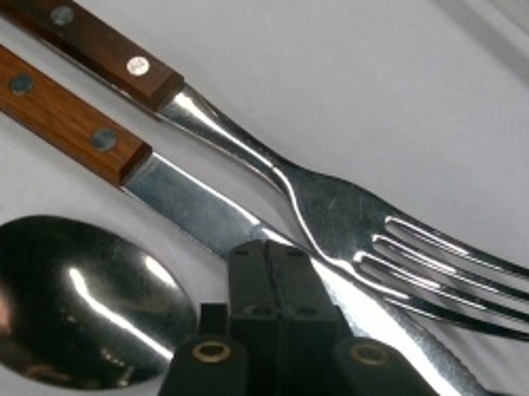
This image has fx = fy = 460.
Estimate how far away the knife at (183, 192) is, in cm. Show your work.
True span ≈ 1.2 cm
Edges: (167, 217), (193, 178)
Span in the image = √((193 − 167)² + (217 − 178)²) = 47 px
Distance from the camera = focal length × true span ÷ span in the image = 460 × 1.2 ÷ 47 = 11.7 cm
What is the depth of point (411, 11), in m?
0.142
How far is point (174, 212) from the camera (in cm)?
11.3
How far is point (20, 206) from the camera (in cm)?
11.6
